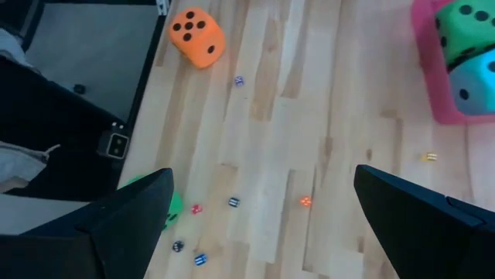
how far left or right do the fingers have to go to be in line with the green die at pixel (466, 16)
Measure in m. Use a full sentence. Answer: The lateral offset of the green die at pixel (466, 16) from the gripper fingertips is 0.308 m to the right.
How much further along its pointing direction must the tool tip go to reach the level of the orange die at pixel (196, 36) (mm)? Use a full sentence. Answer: Along the tool axis, the orange die at pixel (196, 36) sits beyond the tool tip by 380 mm.
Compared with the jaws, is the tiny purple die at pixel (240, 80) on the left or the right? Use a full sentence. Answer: The side of the gripper that the tiny purple die at pixel (240, 80) is on is the left.
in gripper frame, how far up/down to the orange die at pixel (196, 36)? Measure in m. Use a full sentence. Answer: For the arm to point straight at the orange die at pixel (196, 36), its up/down shift in the gripper's own frame is 0.067 m up.
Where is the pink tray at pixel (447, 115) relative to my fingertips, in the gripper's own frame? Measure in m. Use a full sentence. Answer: In the gripper's frame, the offset from the fingertips to the pink tray at pixel (447, 115) is 0.294 m to the right, 0.046 m down and 0.270 m forward.
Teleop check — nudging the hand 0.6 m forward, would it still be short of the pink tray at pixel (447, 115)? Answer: nope
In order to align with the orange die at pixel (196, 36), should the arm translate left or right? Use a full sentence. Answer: Relative to my fingers, the orange die at pixel (196, 36) is on my left.
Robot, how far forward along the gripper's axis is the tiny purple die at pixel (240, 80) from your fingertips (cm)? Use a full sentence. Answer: Along where the gripper points, the separation between its tips and the tiny purple die at pixel (240, 80) is 39.5 cm.
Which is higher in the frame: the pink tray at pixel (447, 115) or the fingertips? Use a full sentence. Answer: The pink tray at pixel (447, 115) is higher in the frame.
